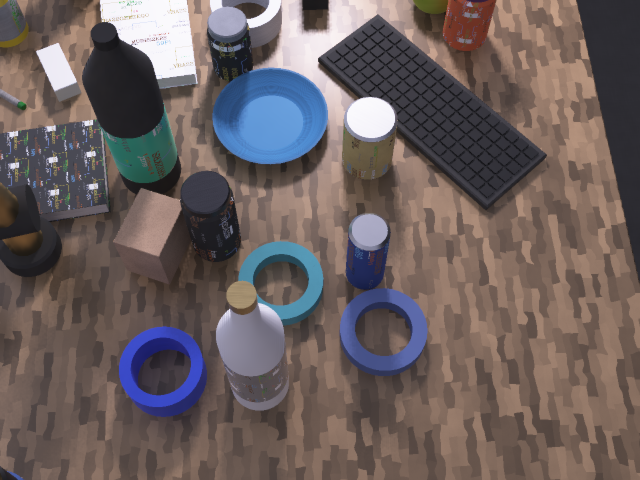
Where along the depth axis is the spot at x=416, y=337, counting from the camera, in cm? Answer in JSON.
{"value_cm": 112.3}
Estimate the camera's range to the jar near x=210, y=215. [cm] Answer in JSON.
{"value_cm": 107.3}
Identify the one closer to the camera: the plate near x=270, y=115 or the bottle near x=253, y=349. Answer in JSON.
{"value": "bottle"}
